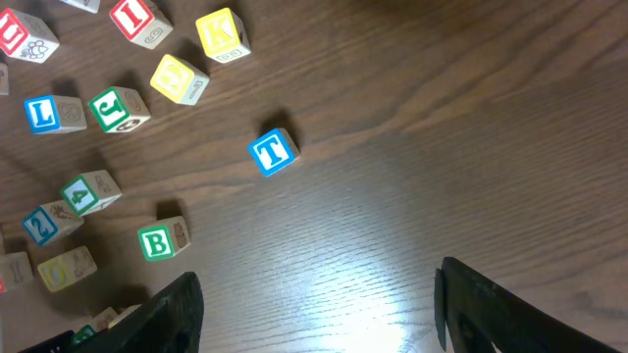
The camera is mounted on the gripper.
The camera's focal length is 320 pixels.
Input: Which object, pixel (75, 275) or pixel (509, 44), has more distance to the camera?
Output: Probably pixel (75, 275).
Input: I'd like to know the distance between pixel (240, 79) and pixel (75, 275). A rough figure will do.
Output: 25 cm
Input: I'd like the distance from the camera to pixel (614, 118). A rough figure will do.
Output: About 25 cm from the camera.
